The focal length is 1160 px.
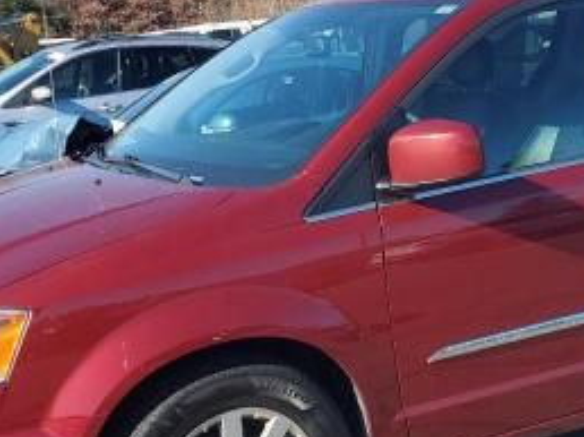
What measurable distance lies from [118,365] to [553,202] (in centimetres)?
147

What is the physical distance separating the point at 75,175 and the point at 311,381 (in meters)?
1.22

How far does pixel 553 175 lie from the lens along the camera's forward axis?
12.1 feet

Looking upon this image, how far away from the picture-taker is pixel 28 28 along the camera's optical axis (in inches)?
1040

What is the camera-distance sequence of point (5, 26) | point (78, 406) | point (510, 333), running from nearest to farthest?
point (78, 406), point (510, 333), point (5, 26)

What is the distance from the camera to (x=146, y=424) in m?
3.14

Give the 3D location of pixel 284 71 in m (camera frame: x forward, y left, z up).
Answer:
(4.19, 0.02, 0.52)

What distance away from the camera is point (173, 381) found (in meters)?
3.20

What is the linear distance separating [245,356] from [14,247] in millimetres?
707

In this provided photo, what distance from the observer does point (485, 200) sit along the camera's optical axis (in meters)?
3.55

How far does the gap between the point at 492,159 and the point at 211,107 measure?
44.8 inches

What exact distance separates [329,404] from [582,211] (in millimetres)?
1053

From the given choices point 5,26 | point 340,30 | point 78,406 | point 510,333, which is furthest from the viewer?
point 5,26

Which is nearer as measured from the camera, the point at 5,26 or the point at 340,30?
the point at 340,30

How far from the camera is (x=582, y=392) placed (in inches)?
149

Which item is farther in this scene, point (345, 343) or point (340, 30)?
point (340, 30)

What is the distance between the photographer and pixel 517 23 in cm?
381

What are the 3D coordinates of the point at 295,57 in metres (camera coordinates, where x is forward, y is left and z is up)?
(4.25, -0.02, 0.58)

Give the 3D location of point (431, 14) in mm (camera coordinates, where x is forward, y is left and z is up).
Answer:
(3883, -467, 680)

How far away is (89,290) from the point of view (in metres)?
3.12

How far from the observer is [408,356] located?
11.4 feet

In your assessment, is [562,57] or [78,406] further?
[562,57]

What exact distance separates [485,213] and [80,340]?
1.28 meters
